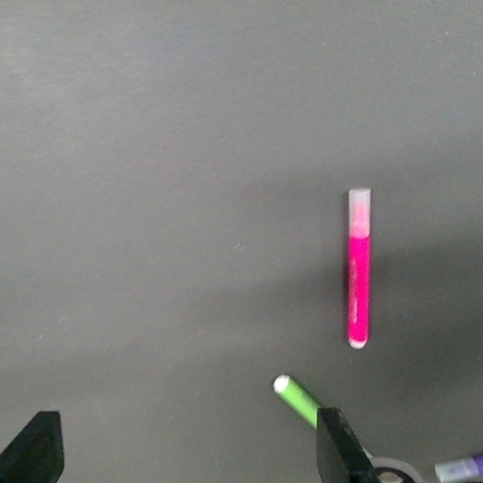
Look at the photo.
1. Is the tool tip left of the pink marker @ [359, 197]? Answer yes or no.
Yes.
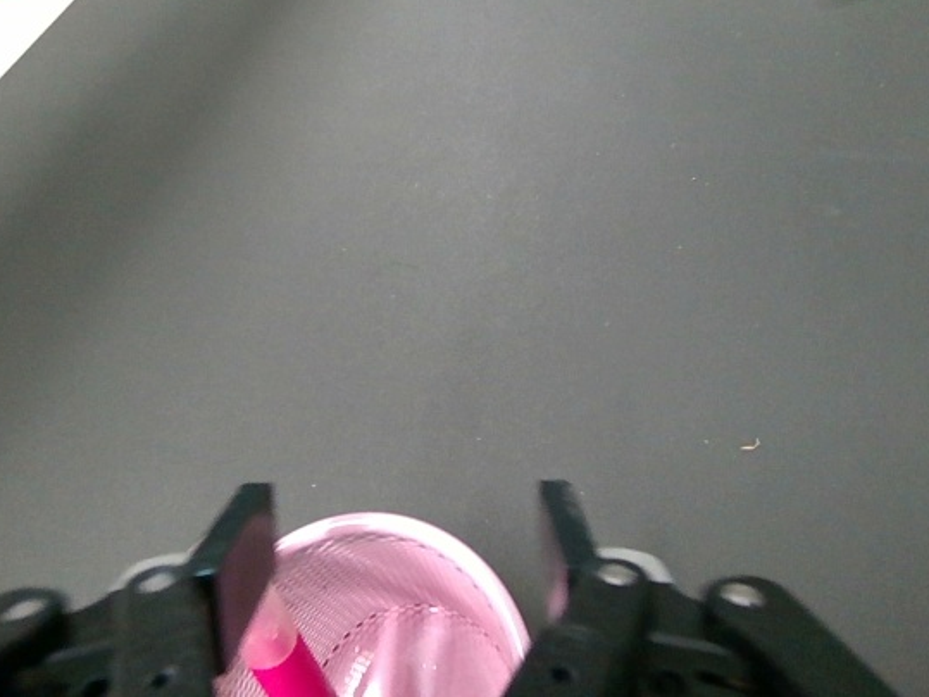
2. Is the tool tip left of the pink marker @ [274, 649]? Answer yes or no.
No.
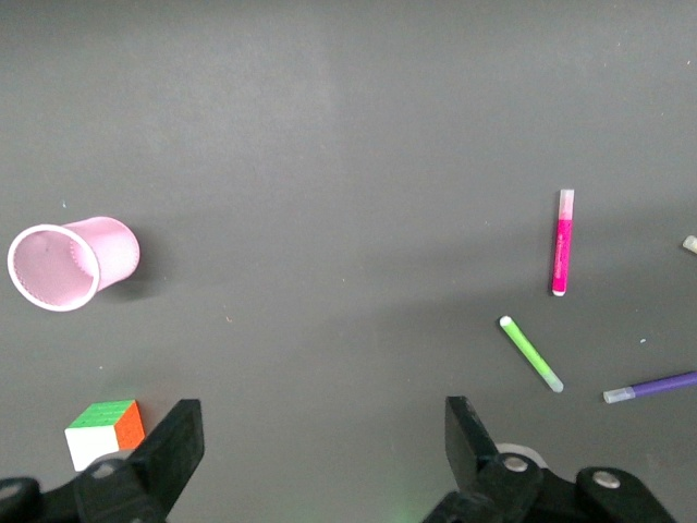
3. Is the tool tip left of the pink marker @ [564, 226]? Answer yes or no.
Yes.
